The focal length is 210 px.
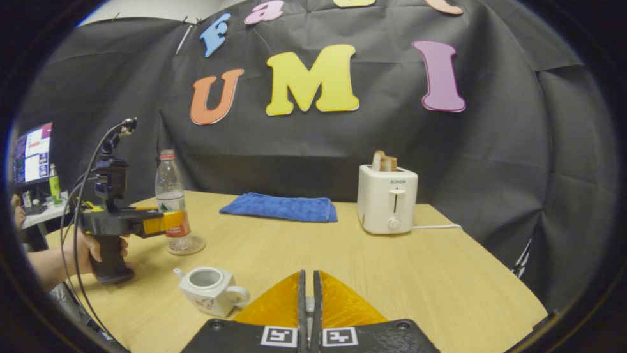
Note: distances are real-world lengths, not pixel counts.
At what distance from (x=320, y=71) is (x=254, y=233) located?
0.636 meters

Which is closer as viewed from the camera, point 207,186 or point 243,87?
point 243,87

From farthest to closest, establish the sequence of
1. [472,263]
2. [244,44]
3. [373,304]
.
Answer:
1. [244,44]
2. [472,263]
3. [373,304]

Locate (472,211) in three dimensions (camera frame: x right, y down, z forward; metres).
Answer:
(0.547, 0.130, 0.529)

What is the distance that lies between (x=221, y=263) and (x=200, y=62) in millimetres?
1169

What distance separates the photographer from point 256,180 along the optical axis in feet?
2.568

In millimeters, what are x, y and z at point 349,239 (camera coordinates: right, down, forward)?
(81, 159, 432)

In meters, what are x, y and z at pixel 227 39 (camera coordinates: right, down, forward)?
(-0.461, -0.846, 0.785)

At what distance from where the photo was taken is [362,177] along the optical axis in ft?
1.822

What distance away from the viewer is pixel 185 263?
290mm

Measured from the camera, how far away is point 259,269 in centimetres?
30.5

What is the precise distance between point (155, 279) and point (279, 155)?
0.603m

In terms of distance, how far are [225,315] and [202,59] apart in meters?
1.280

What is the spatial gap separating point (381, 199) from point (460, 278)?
25.7 centimetres

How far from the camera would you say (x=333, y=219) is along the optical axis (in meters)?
0.551

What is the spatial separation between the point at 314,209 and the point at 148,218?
0.455 metres

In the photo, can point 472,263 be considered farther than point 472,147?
No

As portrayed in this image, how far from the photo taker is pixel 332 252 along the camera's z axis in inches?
14.73

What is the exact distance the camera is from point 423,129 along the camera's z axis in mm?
551

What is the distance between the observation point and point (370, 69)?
576 millimetres

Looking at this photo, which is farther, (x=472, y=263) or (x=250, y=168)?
(x=250, y=168)

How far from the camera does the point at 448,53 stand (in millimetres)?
427

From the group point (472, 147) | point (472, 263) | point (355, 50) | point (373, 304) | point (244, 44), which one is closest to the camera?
point (373, 304)
